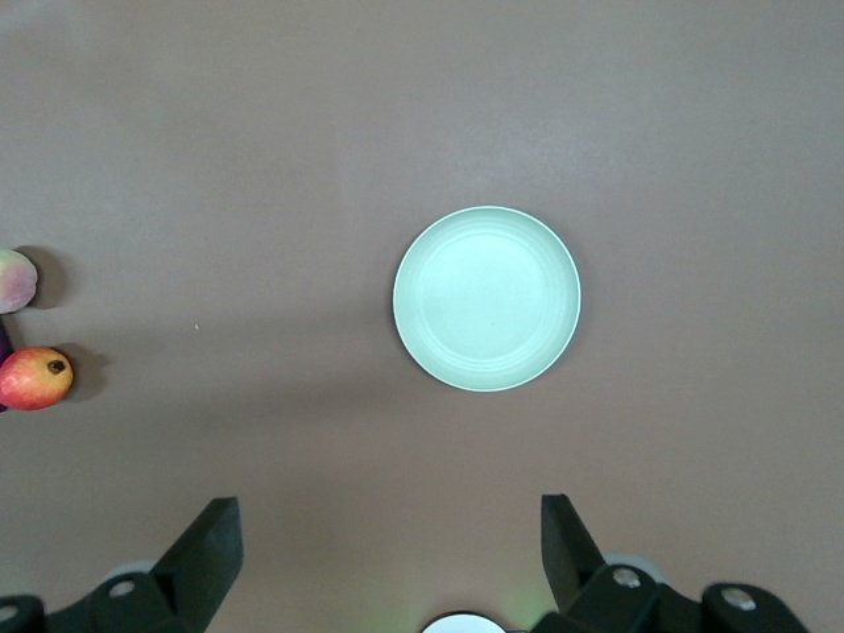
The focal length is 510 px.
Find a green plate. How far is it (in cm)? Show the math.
Position in the image: (488, 284)
Edges: (393, 299), (579, 299)
Size in pixels = 579 - 393 = 186 px
Actual size ≈ 22.5 cm
Distance from the camera = focal length · actual size / size in pixels = 510 · 22.5 / 186 = 61.7 cm
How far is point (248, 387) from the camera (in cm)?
66.3
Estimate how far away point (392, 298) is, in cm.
63.9
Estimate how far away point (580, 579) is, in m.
0.113
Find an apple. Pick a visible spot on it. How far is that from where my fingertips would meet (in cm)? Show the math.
Where the fingertips would meet: pixel (391, 504), depth ≈ 16.4 cm
Apple: pixel (36, 376), depth ≈ 60.3 cm
Ahead = object depth - fingertip depth = 60.3 - 16.4 = 43.9 cm
Right of the fingertips ≈ -45.3 cm
Down from the fingertips ≈ 0.9 cm
Distance = √(ahead² + right² + down²) = √(43.9² + (-45.3)² + 0.9²) = 63.1 cm
